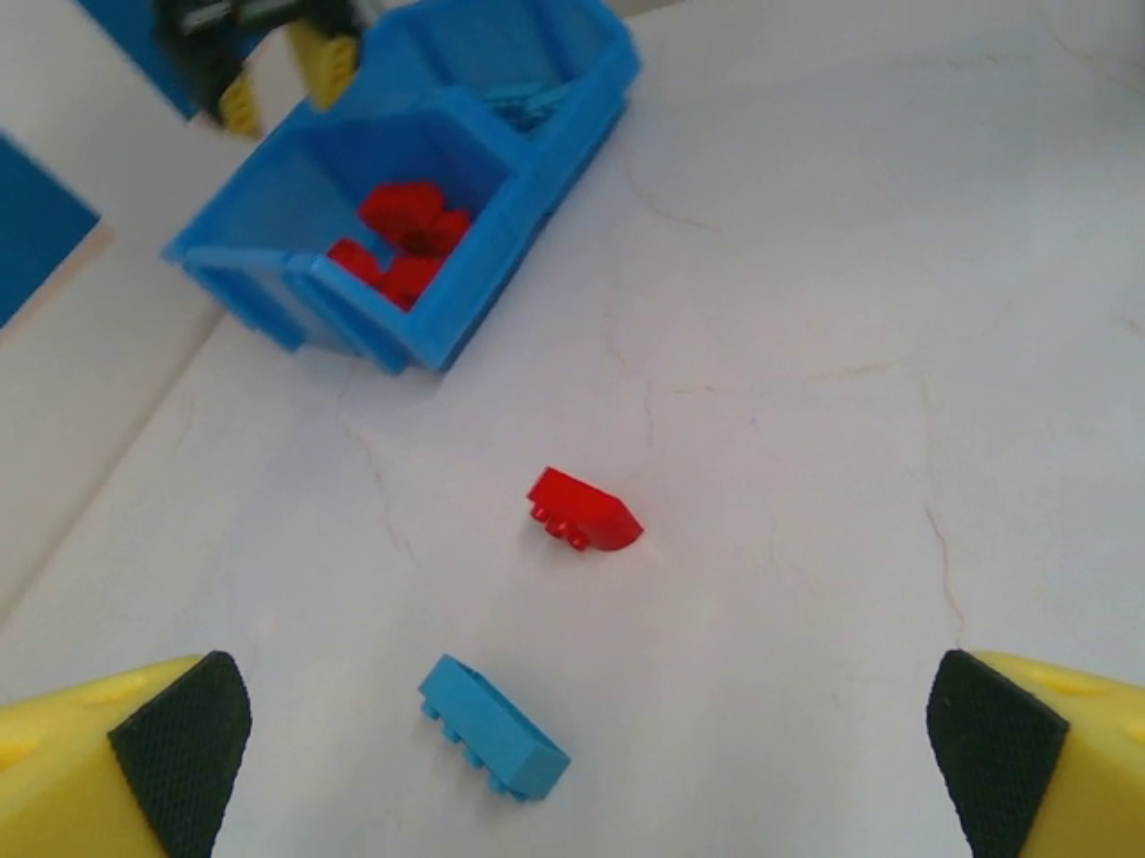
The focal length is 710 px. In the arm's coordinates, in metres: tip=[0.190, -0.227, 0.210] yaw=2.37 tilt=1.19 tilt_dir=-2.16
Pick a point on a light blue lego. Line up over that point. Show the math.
Light blue lego: pixel (523, 760)
Spot straight below the gripper: below the picture
Error right in the picture ≈ -0.101 m
Error up in the picture ≈ 0.041 m
Picture right, in the arm's axes = (cos(yaw), sin(yaw)) = (cos(2.37), sin(2.37)) = (-0.717, 0.697)
Picture up, in the arm's axes = (-sin(yaw), cos(yaw)) = (-0.697, -0.717)
Move = error right × picture right + error up × picture up = -0.101 × (-0.717, 0.697) + 0.041 × (-0.697, -0.717) = (0.044, -0.100) m
New position = tip + move = (0.190, -0.227) + (0.044, -0.100) = (0.234, -0.327) m
Length of the move = √(0.044² + (-0.100)²) = 0.109 m
Lined up before moving (within 0.02 m)? 0.109 ≥ 0.02, so no
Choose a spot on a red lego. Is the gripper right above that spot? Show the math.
Red lego: pixel (575, 510)
Spot straight below the gripper: below the picture
Error right in the picture ≈ -0.077 m
Error up in the picture ≈ 0.145 m
Picture right, in the arm's axes = (cos(yaw), sin(yaw)) = (cos(2.37), sin(2.37)) = (-0.717, 0.697)
Picture up, in the arm's axes = (-sin(yaw), cos(yaw)) = (-0.697, -0.717)
Move = error right × picture right + error up × picture up = -0.077 × (-0.717, 0.697) + 0.145 × (-0.697, -0.717) = (-0.046, -0.158) m
New position = tip + move = (0.190, -0.227) + (-0.046, -0.158) = (0.144, -0.385) m
Length of the move = √((-0.046)² + (-0.158)²) = 0.165 m
Lined up (within 0.02 m)? 0.165 ≥ 0.02, so no
